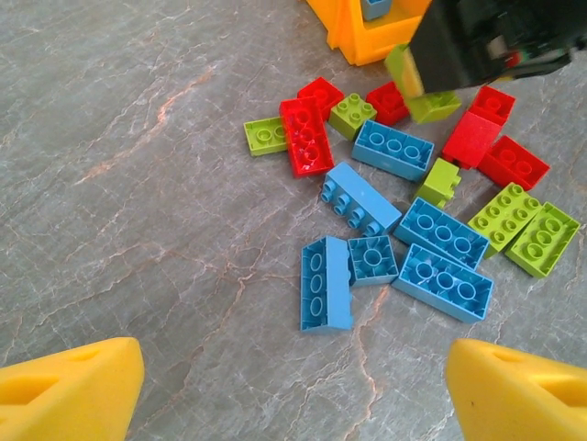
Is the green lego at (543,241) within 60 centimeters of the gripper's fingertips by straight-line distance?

Yes.

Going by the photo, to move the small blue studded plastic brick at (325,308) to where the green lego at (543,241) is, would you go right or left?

right

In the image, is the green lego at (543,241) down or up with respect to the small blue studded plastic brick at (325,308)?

up

